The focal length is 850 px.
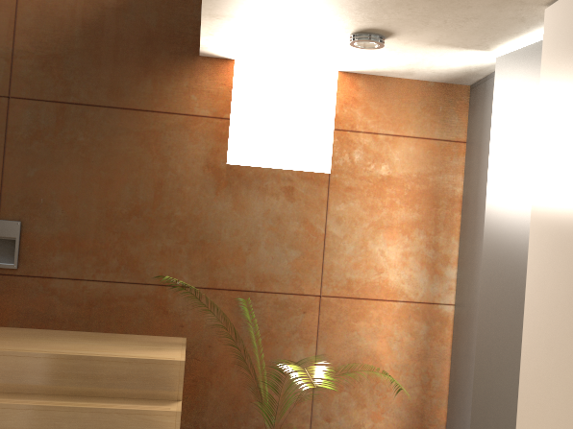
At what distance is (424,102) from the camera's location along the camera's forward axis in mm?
5028

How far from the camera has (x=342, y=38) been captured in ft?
14.0

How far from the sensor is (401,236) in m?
4.98

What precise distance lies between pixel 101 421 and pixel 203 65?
220 cm

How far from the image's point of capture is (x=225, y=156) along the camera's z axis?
4.89m

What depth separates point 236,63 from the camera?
5.02 meters

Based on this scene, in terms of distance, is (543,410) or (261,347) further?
(261,347)

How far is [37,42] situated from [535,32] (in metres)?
2.68

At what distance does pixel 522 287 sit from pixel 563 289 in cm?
78

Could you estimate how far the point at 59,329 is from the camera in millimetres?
4746

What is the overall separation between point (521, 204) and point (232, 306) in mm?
1790

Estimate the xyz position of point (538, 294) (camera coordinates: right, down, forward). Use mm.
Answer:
(979, 310, 3258)

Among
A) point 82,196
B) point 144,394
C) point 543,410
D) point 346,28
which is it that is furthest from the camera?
point 82,196

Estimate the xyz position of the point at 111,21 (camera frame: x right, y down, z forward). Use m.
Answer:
(-0.98, -1.08, 4.85)

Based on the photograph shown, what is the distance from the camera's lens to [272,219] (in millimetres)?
4901

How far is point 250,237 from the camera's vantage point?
16.0 ft

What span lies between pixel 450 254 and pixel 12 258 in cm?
248

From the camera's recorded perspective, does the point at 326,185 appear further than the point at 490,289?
Yes

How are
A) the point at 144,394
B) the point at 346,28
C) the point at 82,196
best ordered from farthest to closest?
1. the point at 82,196
2. the point at 346,28
3. the point at 144,394

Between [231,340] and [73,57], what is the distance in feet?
5.93

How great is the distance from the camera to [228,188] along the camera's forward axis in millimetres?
4882

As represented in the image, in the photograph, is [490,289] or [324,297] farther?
[324,297]

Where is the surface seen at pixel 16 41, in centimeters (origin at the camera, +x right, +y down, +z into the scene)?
(-148, -95, 479)
